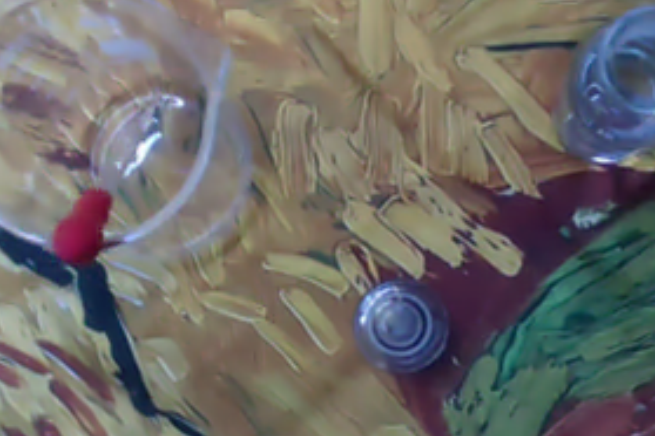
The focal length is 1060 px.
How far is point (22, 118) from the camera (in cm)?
43.8
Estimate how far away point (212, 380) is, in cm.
43.0
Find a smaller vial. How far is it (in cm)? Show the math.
Location: (400, 315)
Endpoints: (355, 328), (447, 328)
Apparent size = 447 - 355 = 92 px
Real size: about 3.7 cm
Depth = focal length * real size / apparent size = 1060 * 3.7 / 92 = 42.6 cm
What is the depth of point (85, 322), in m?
0.434
